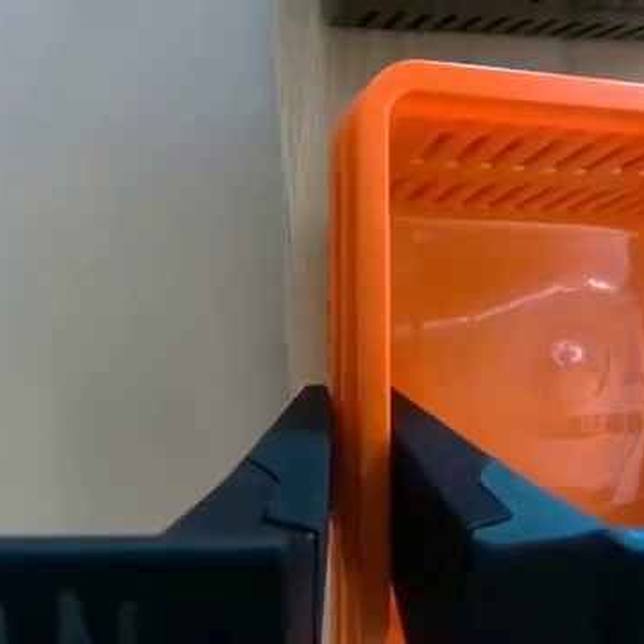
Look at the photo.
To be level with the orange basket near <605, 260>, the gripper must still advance 6.3 cm.
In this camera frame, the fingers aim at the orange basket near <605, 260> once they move up.
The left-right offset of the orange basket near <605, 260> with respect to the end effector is 7.1 cm right.
